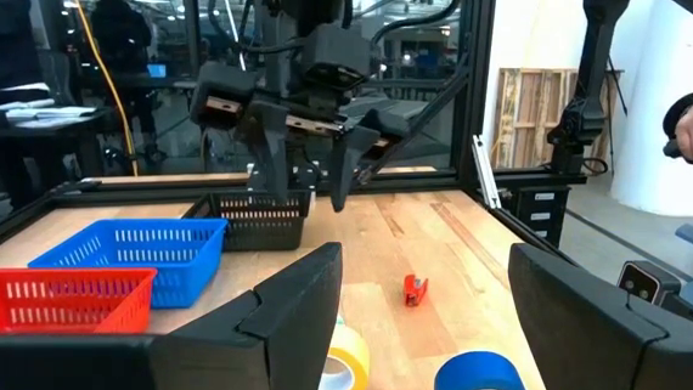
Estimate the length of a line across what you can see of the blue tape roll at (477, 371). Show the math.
Actual span ~ 5.7 cm
Edges: (435, 378), (519, 378)
Span in pixels = 519 - 435 = 84 px
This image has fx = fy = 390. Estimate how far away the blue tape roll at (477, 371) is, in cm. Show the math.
Depth = focal length * actual span / span in pixels = 390 * 5.7 / 84 = 26.5 cm
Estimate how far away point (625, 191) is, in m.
3.278
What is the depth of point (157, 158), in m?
2.933
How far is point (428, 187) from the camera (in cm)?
79.4
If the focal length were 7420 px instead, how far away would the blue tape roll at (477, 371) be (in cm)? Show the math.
Depth = focal length * actual span / span in pixels = 7420 * 5.7 / 84 = 503.5 cm
